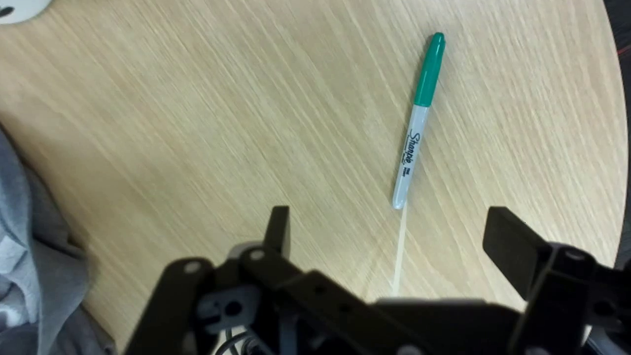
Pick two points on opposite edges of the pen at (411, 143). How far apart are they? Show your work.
True size ~ 13.7 cm
Endpoints: (395, 208), (439, 32)
Size in pixels = sqrt((439 - 395)**2 + (208 - 32)**2) = 181 px
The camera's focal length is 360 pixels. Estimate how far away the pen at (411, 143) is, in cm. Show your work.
Depth = focal length * true size / size in pixels = 360 * 13.7 / 181 = 27.2 cm
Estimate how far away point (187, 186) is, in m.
0.30
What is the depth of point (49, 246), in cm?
28.5
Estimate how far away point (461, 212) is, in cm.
30.7
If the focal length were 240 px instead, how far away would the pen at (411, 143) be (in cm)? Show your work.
Depth = focal length * true size / size in pixels = 240 * 13.7 / 181 = 18.2 cm
